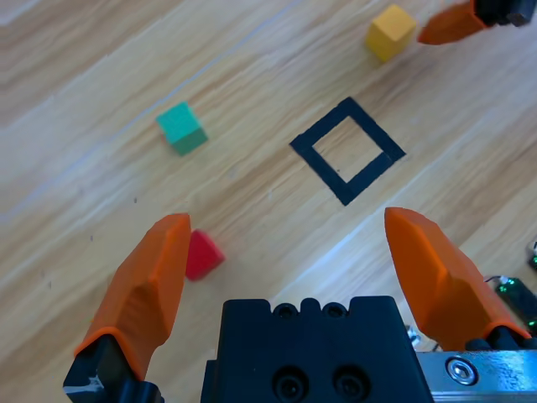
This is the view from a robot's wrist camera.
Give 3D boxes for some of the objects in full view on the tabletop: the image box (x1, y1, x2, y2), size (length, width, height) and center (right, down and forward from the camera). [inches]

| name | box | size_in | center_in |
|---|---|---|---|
| green cube | [157, 102, 208, 155] | [1.7, 1.6, 1.6] | [-4.0, -3.3, 15.6] |
| yellow cube | [366, 5, 417, 61] | [1.8, 1.8, 1.7] | [6.0, -8.1, 16.3] |

